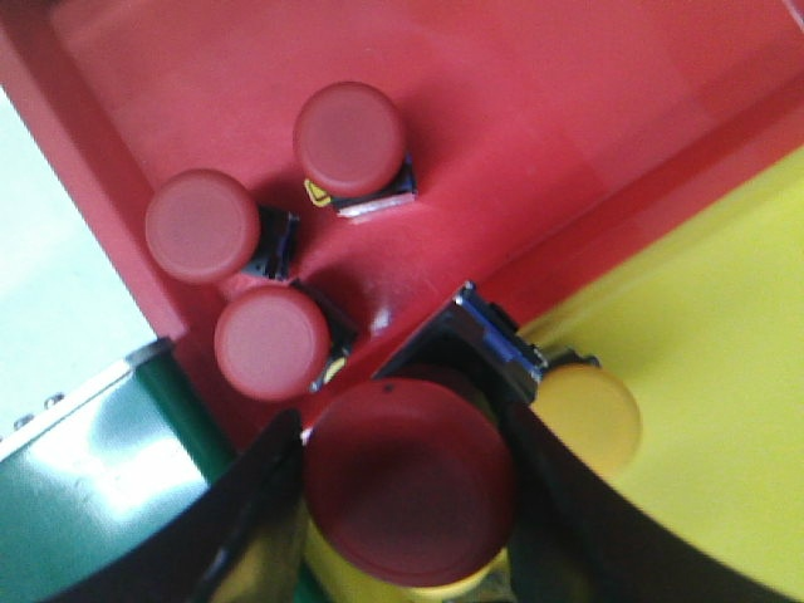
* **the red button at (349, 128) breadth:** 3.7 centimetres
